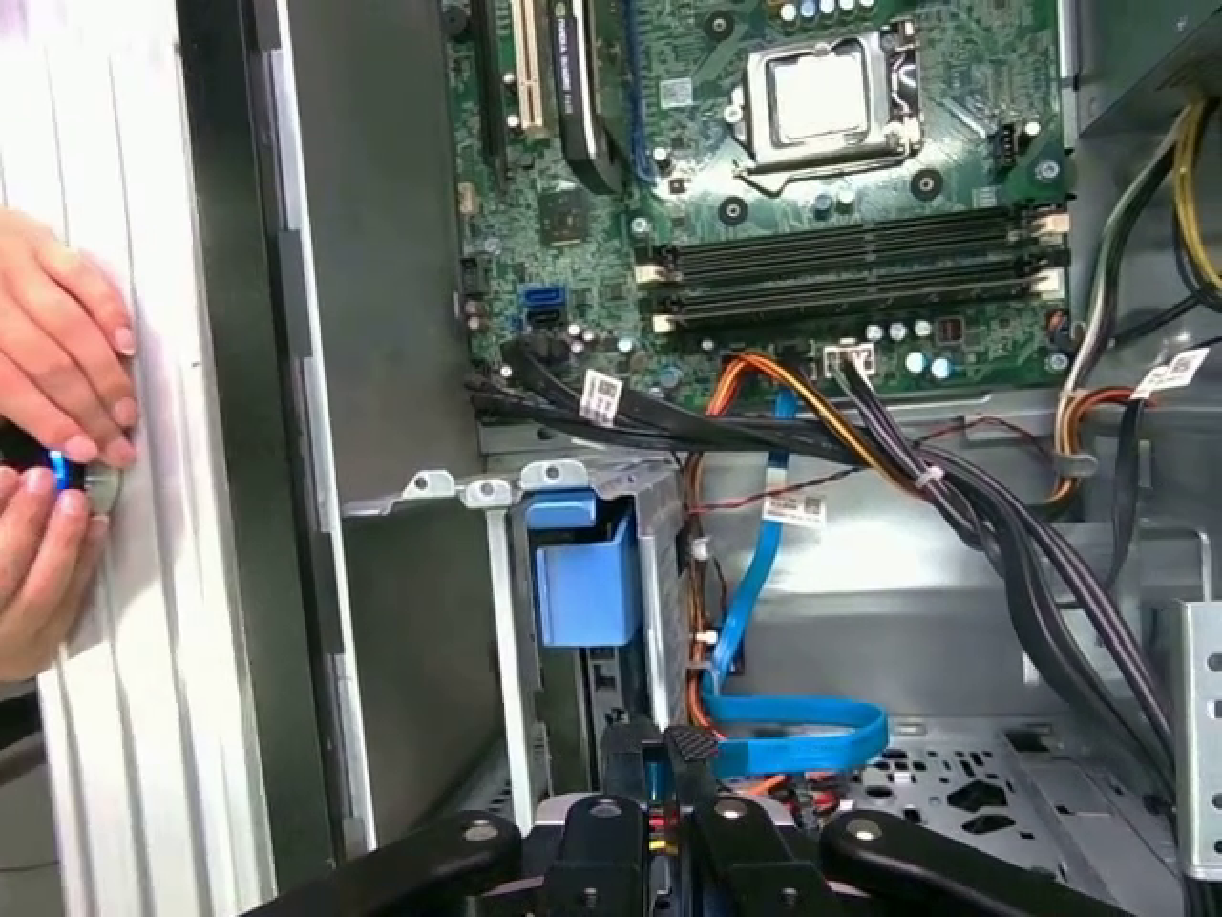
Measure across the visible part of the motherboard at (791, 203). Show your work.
True size: about 24.3 cm
Endpoints: (457, 203), (1064, 203)
Size in the image = 1064 - 457 = 607 px
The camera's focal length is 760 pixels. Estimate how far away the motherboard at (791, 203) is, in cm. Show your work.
Distance = focal length * true size / size in the image = 760 * 24.3 / 607 = 30.4 cm
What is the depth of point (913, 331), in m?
0.296
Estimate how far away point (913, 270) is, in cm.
29.2
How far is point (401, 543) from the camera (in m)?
0.274
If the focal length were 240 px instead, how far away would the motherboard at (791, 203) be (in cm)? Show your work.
Distance = focal length * true size / size in the image = 240 * 24.3 / 607 = 9.6 cm
